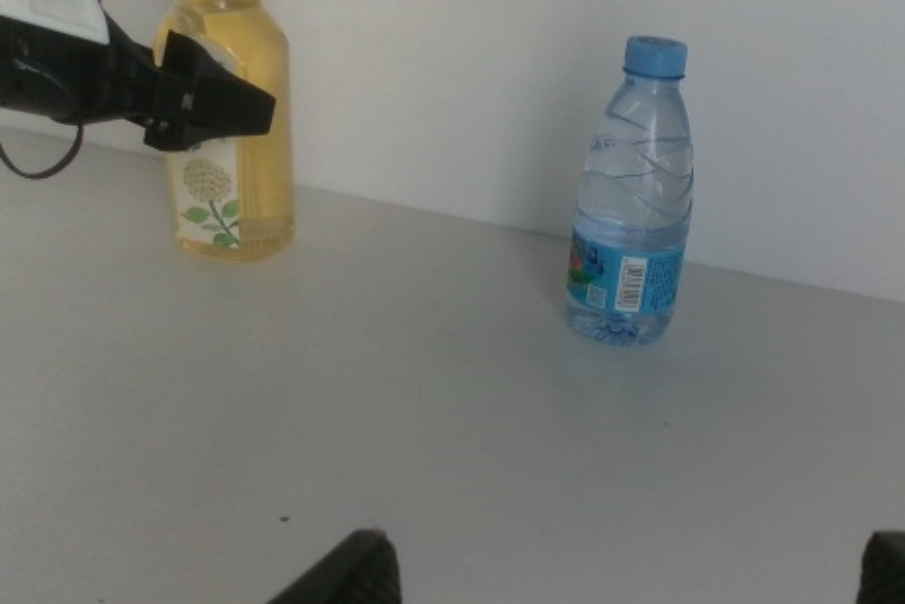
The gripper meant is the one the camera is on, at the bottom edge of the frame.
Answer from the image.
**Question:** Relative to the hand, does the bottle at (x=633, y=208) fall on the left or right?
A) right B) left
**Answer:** A

